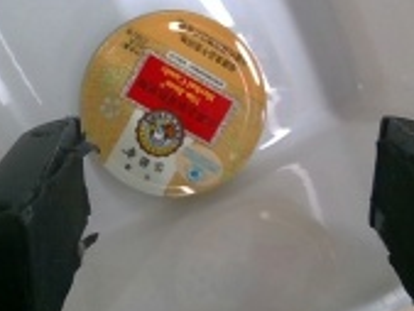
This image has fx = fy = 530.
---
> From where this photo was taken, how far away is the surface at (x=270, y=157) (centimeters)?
22.7 cm
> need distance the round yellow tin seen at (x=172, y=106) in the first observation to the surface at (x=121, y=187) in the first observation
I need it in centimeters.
4.1 cm
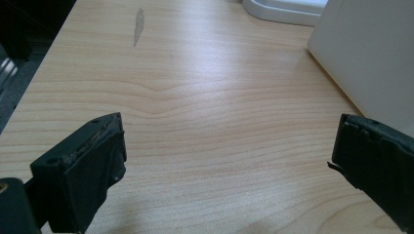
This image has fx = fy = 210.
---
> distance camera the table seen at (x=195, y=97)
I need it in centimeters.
16.4 cm
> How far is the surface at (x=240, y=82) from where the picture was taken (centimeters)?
18.9 cm
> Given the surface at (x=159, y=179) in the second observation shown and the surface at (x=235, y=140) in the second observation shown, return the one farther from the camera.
the surface at (x=235, y=140) in the second observation shown
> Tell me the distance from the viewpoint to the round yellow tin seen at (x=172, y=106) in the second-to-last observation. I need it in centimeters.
20.7 cm
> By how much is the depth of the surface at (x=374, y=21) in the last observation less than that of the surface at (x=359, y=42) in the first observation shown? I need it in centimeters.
5.6 cm
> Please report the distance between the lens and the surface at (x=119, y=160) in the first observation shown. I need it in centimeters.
20.9 cm
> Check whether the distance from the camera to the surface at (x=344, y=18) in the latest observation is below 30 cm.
yes
